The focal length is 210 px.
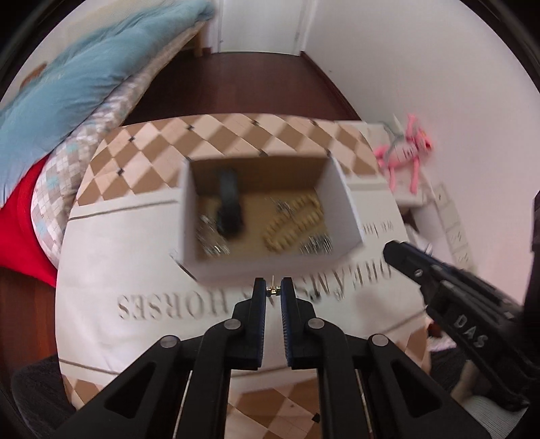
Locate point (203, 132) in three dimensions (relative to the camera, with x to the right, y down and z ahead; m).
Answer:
(-0.122, -0.173, 0.328)

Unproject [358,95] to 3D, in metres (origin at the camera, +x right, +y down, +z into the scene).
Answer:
(0.556, -0.859, 1.037)

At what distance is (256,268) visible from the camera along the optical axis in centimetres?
20.6

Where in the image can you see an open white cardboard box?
(270, 267)

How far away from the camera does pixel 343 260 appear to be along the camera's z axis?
0.864 ft

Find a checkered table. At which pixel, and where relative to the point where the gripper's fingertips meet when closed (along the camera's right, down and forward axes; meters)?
(236, 132), offset (-0.062, -0.207, 0.206)

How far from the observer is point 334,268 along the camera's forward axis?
25.6 cm

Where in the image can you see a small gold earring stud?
(272, 289)

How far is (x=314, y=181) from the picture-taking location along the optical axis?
28.6cm

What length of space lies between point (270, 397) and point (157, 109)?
4.761 ft

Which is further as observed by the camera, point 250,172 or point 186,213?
point 250,172

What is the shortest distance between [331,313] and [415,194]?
73.0 centimetres

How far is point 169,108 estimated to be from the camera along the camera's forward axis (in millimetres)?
1012

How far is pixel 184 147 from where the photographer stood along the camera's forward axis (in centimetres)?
30.7

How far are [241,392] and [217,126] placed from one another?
0.408 metres

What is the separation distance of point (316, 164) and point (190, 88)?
141.3 centimetres

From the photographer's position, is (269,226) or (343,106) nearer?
(269,226)

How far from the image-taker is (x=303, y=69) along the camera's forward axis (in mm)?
1515

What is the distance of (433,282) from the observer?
0.293 ft

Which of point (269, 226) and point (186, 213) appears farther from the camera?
point (269, 226)

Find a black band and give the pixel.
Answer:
(229, 206)
